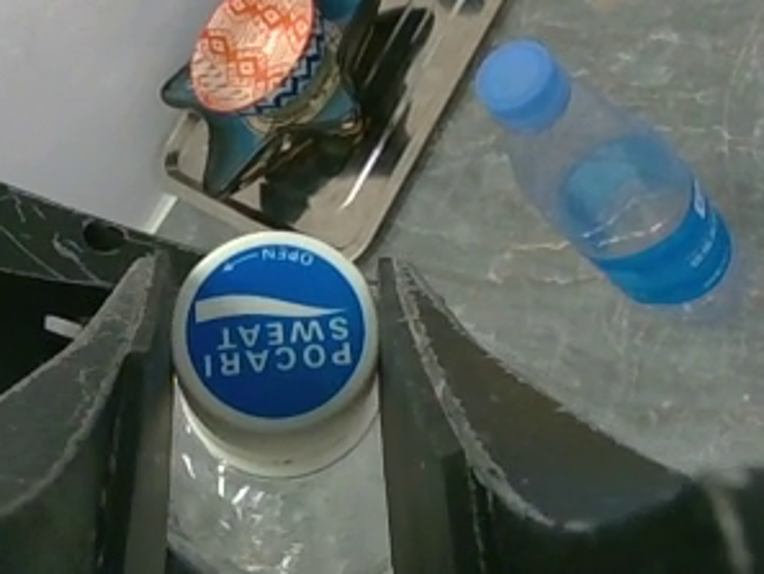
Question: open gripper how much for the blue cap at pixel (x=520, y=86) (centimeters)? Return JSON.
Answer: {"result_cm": 3.6}

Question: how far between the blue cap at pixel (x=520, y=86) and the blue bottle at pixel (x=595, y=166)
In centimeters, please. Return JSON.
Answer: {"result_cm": 5.6}

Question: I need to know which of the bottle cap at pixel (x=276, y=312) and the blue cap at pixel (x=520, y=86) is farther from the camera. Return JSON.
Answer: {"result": "blue cap"}

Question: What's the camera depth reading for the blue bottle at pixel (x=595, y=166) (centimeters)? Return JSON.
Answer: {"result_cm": 41.4}

